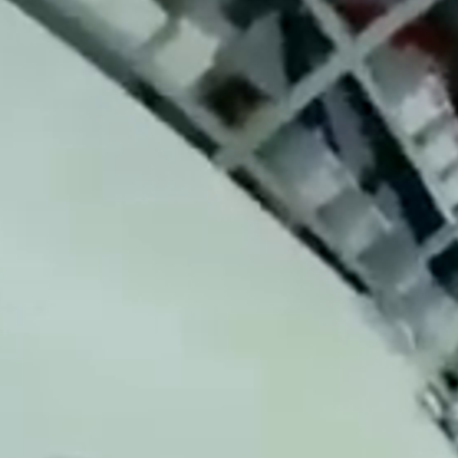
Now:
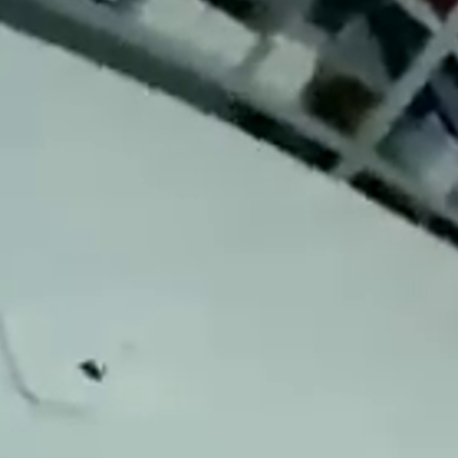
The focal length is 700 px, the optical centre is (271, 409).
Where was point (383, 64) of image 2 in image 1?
[283, 69]
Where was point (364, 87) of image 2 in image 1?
[257, 88]
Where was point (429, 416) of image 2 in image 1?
[264, 382]
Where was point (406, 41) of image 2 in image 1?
[311, 52]
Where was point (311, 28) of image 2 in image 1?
[221, 21]
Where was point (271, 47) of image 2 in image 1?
[177, 32]
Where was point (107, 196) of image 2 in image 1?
[5, 122]
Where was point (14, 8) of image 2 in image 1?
out of view
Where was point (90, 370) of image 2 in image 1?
out of view
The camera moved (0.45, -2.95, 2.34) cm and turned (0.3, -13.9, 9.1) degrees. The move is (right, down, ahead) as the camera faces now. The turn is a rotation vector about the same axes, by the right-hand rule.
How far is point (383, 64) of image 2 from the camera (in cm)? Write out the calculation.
In image 1: (283, 69)
Lens distortion: too large to triangulate
Depth by eye ≈ 288.7 cm
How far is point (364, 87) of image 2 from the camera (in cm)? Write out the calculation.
In image 1: (257, 88)
Lens distortion: too large to triangulate
Depth by eye ≈ 292.3 cm
